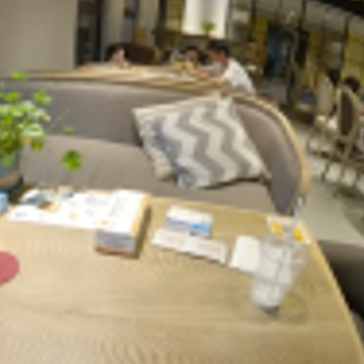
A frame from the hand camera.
Query: Are the camera and the cushion near column 199, row 141 less than 0.8 m apart? (Y/N)
Result: N
Query: How far back from the round wooden table near column 91, row 342 is the surface at column 261, row 141 along the optical axis? (in m) Number only.
Result: 1.11
Query: Tell me the distance between the camera and the surface at column 257, row 191. (in m) Number only.
Result: 1.40
Query: how far apart the round wooden table near column 91, row 342 and the cushion near column 199, row 141
(in m) Number only.
Result: 1.10
Query: What's the range from the camera to the surface at column 358, row 152? (in m) Number only.
Result: 2.77
